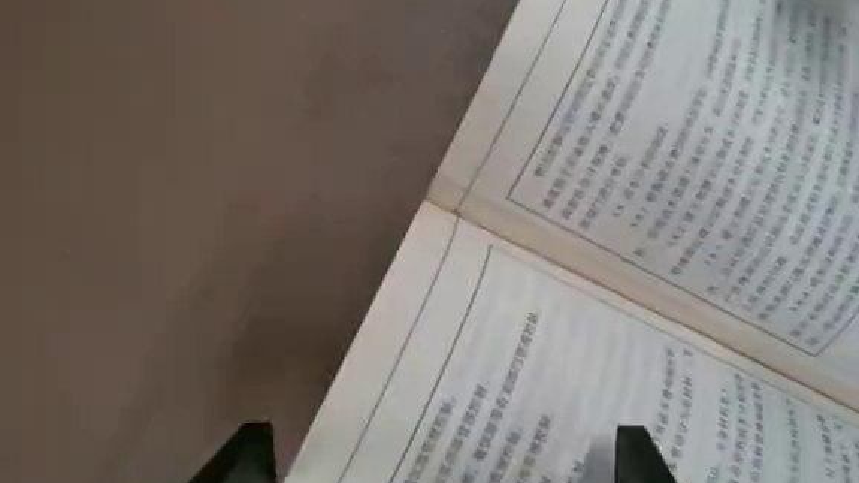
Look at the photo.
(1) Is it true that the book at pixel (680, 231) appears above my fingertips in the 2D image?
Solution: Yes
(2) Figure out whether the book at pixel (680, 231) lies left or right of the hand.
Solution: Right
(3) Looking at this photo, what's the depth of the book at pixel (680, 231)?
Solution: Around 18.1 cm
